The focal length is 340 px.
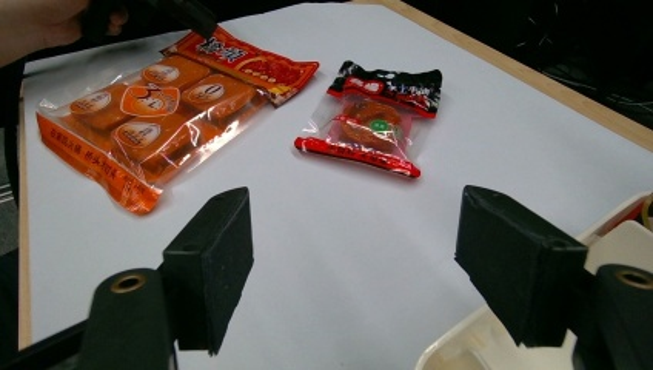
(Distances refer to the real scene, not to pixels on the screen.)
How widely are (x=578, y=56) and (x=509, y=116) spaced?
192.9 cm

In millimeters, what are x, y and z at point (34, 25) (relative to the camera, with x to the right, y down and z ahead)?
(-297, -164, 339)

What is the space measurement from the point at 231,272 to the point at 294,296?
149 millimetres

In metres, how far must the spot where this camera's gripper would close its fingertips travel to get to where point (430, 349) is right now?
0.08

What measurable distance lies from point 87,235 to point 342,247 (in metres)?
0.19

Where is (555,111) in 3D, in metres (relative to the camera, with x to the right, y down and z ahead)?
(0.248, -0.080, 0.358)

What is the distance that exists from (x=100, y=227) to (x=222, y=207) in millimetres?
223

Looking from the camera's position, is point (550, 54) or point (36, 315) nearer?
point (36, 315)

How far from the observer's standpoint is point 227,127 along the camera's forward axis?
324 mm

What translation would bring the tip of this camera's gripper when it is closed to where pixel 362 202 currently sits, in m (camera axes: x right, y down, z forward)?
(0.022, 0.005, 0.161)

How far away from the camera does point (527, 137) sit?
0.33 metres

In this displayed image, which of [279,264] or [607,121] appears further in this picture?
[607,121]

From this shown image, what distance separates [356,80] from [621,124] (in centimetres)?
29.6

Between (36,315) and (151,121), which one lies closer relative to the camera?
(36,315)

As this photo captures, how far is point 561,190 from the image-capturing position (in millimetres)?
285

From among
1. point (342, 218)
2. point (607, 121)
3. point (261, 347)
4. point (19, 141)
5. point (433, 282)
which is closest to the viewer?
point (261, 347)

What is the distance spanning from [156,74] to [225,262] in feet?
1.16

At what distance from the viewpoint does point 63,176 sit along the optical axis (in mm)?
288

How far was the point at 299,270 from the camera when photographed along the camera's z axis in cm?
23.3

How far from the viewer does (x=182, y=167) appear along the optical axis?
29.2 centimetres

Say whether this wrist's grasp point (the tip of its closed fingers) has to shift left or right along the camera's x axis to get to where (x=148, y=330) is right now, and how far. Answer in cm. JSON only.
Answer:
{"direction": "left", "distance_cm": 3.7}

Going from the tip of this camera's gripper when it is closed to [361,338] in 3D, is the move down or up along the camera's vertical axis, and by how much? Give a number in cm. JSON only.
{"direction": "down", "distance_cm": 8.5}

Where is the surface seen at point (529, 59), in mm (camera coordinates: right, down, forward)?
(985, -614, 1603)

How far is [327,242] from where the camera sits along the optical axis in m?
0.25

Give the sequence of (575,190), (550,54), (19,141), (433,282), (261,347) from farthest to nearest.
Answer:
1. (550,54)
2. (19,141)
3. (575,190)
4. (433,282)
5. (261,347)

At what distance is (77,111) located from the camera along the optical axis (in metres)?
0.31

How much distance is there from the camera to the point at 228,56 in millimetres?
414
